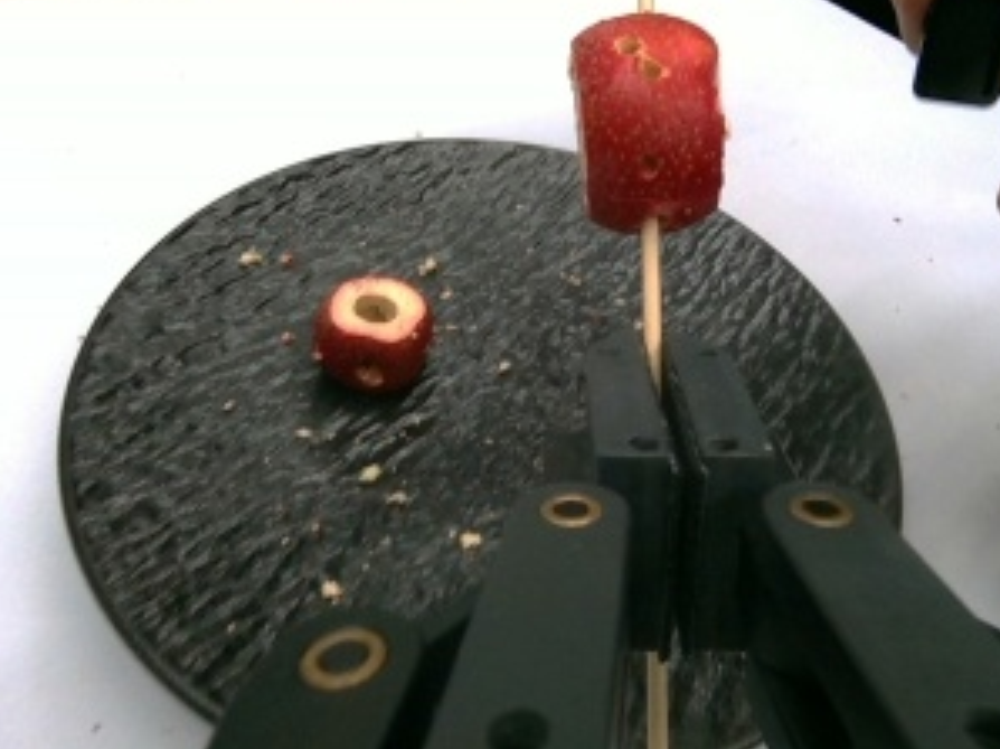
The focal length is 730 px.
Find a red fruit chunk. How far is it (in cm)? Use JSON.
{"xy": [645, 55], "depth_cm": 8.3}
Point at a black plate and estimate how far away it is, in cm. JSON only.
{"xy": [226, 512], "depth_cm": 15.8}
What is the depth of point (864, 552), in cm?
6.0
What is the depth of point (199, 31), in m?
0.320
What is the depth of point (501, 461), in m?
0.187
